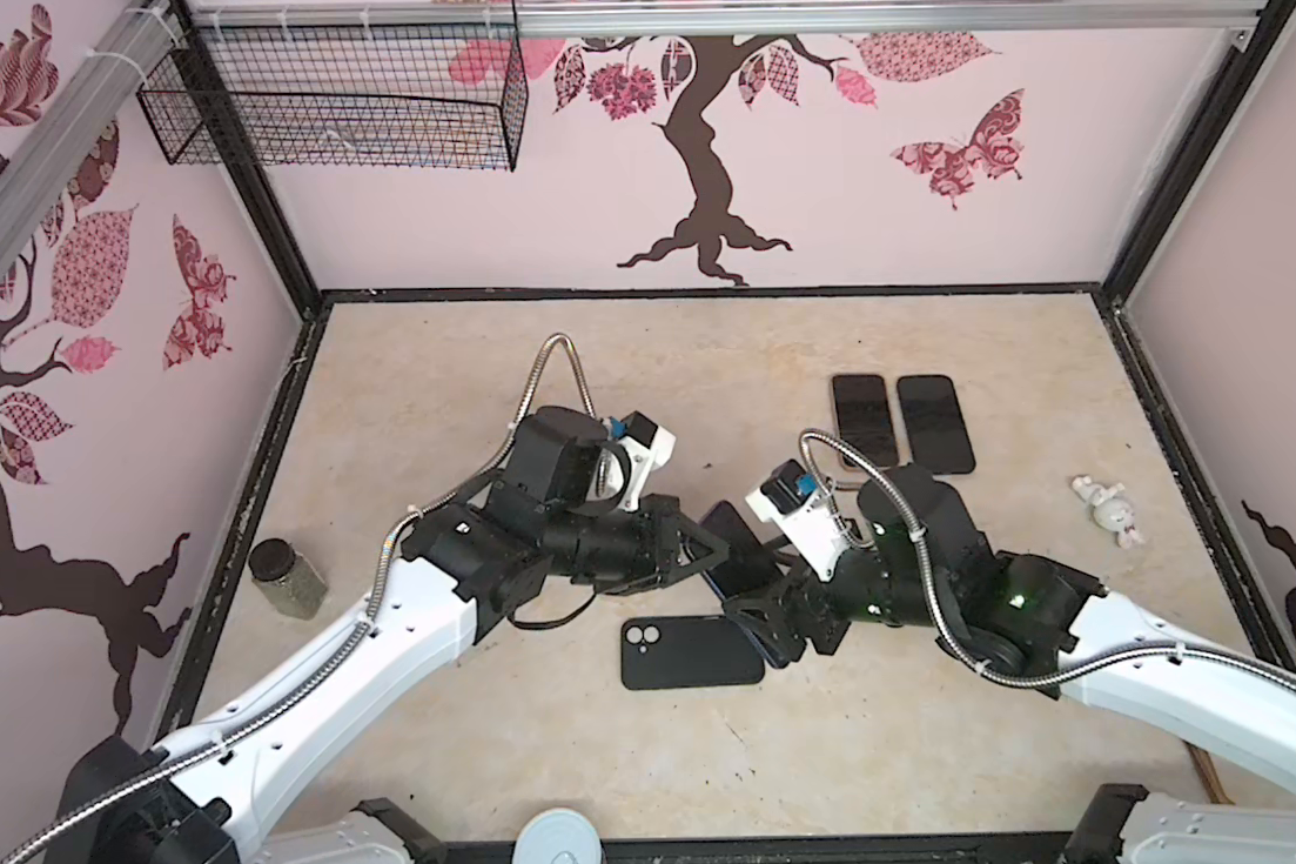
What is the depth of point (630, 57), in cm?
100.9
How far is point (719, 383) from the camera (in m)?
1.139
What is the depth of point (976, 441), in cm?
106.7
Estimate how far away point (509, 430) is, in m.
1.075
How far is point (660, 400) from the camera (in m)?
1.117
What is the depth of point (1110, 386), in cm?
113.6
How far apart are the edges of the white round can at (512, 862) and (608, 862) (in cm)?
8.1
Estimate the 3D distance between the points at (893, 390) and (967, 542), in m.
0.535
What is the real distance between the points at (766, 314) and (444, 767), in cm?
71.1
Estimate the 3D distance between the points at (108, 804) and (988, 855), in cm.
71.2
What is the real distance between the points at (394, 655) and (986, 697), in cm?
63.7
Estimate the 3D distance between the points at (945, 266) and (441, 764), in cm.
91.5
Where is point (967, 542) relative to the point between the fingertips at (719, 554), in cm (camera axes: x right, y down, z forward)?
16.6, -4.1, -15.5
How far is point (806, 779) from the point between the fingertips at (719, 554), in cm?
26.3
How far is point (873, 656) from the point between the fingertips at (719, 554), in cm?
26.7
